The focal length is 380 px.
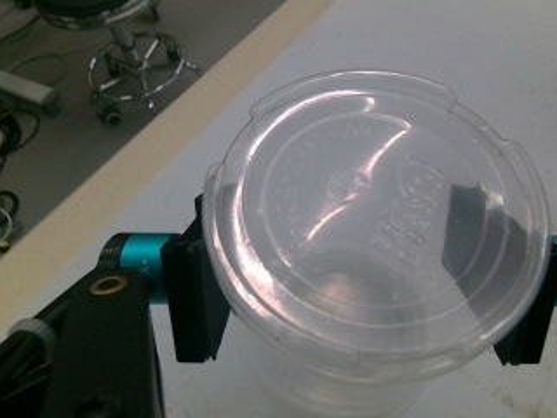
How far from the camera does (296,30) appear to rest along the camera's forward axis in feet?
1.589

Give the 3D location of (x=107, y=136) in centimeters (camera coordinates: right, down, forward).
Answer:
(-56.0, -23.8, 129.1)

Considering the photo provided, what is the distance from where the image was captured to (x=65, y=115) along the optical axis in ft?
4.468

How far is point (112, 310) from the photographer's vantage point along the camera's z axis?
0.216 feet

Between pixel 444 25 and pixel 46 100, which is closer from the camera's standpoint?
pixel 444 25

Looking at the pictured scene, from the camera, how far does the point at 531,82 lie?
14.97 inches

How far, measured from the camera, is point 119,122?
1.317 m

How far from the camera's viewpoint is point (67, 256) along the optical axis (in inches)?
13.94

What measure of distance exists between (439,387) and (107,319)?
0.260 meters

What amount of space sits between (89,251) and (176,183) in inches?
3.74

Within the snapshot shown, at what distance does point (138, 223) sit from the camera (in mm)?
353

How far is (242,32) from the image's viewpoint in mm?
1525

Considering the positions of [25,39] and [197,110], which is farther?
[25,39]

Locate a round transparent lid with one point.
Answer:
(378, 209)

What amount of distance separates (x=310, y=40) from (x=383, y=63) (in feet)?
0.308

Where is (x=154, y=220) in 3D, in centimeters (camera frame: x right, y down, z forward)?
(-11.2, 1.0, 35.3)

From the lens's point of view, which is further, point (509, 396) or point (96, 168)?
point (96, 168)

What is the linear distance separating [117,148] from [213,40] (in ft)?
1.941
